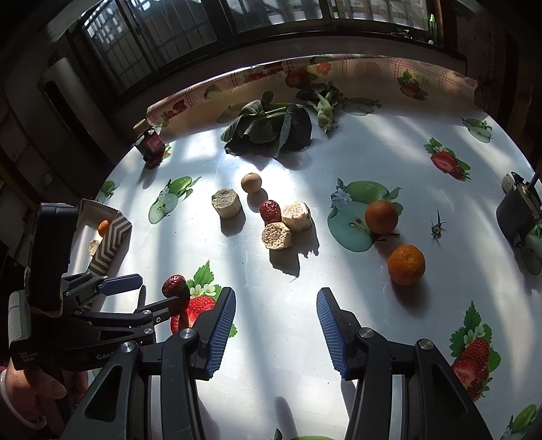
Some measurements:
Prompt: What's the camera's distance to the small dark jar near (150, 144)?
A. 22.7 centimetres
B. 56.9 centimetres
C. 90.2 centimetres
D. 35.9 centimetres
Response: D

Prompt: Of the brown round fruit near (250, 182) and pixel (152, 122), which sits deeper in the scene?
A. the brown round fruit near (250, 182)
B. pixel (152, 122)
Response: B

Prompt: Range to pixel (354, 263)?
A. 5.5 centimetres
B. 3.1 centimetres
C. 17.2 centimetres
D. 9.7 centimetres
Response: C

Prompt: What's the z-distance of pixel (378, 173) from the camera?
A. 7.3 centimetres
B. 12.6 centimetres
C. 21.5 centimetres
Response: C

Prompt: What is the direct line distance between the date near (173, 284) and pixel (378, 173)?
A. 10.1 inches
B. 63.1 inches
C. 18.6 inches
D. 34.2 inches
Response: A

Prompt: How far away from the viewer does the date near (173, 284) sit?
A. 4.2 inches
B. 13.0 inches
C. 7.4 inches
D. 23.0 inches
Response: C

